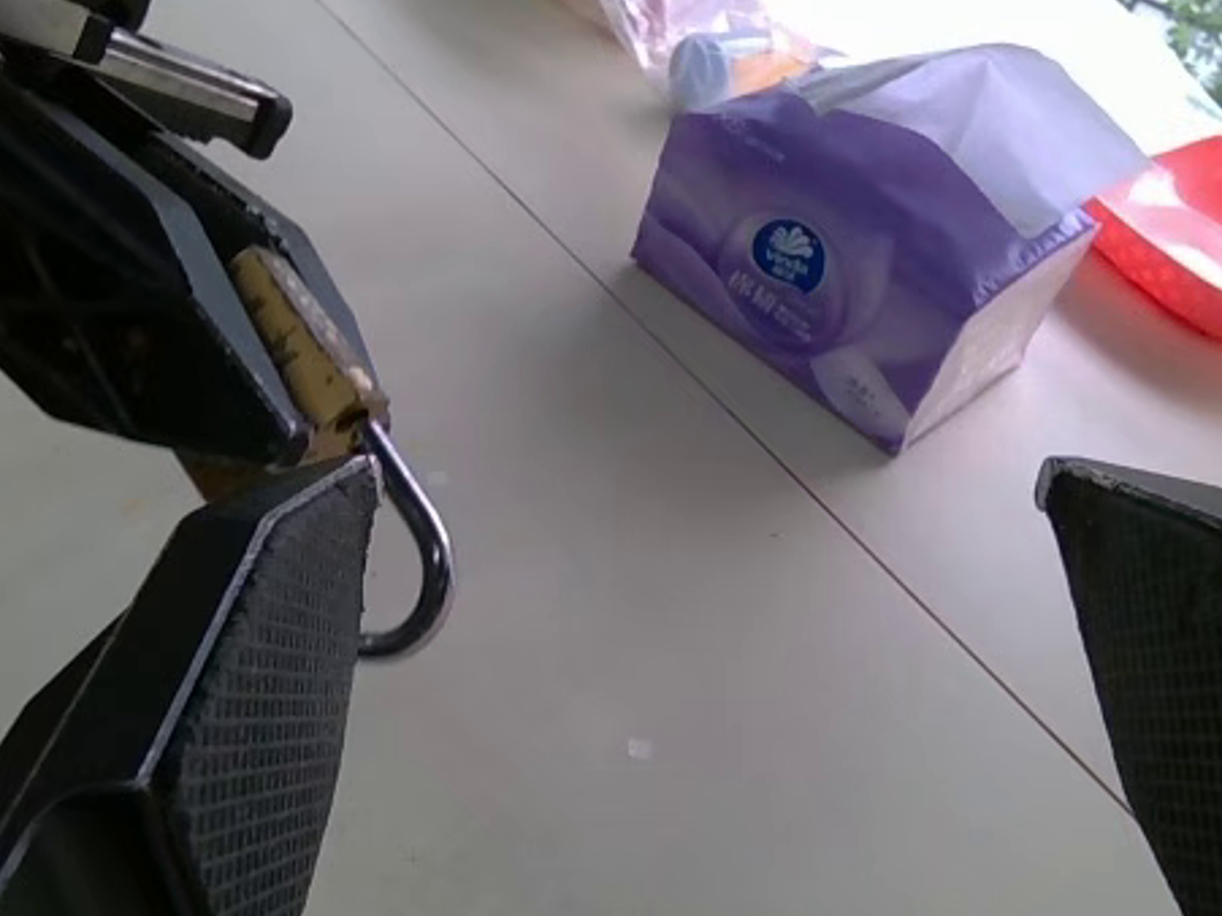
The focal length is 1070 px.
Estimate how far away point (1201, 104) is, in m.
0.49
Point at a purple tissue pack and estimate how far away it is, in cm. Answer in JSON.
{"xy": [873, 223], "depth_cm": 30.8}
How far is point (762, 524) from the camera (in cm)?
30.9
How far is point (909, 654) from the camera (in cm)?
28.3
